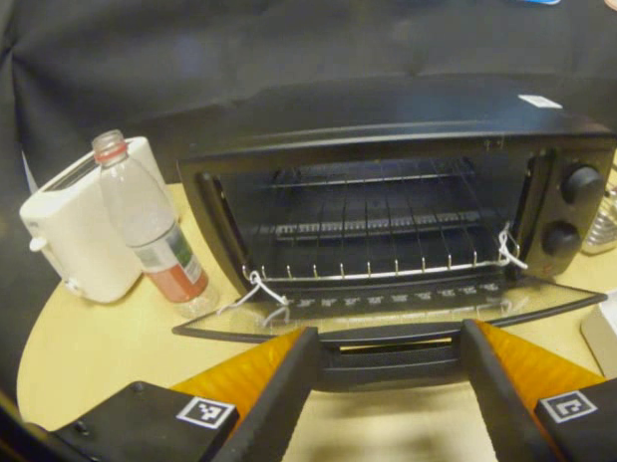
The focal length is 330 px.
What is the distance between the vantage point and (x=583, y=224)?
7.94 inches

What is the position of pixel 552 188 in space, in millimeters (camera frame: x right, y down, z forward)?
(187, -32, 192)

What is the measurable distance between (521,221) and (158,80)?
63.8 centimetres

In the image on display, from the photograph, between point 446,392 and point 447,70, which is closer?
point 446,392

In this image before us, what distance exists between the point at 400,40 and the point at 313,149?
1.238ft

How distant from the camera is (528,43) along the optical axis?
1.185 ft

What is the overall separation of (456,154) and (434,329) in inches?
5.07

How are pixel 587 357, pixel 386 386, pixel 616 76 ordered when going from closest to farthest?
pixel 386 386
pixel 587 357
pixel 616 76

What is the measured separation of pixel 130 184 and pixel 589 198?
1.271ft

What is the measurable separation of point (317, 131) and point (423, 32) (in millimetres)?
370

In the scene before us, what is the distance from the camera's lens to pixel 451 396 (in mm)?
213

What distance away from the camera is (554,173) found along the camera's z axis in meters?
0.18

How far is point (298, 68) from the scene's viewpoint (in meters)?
0.47

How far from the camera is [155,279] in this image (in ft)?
0.98

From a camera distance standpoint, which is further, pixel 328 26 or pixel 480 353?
pixel 328 26

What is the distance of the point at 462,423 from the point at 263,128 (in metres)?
0.32

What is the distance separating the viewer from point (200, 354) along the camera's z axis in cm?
30.2

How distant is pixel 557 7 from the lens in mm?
293

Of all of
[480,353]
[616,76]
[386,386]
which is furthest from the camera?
[616,76]

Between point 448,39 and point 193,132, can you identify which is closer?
point 448,39

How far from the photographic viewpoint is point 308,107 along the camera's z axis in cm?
29.3

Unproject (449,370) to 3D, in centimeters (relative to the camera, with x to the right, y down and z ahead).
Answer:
(6.4, 8.3, 13.5)

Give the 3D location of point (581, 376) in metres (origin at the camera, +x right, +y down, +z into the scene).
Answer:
(0.086, 0.063, 0.068)
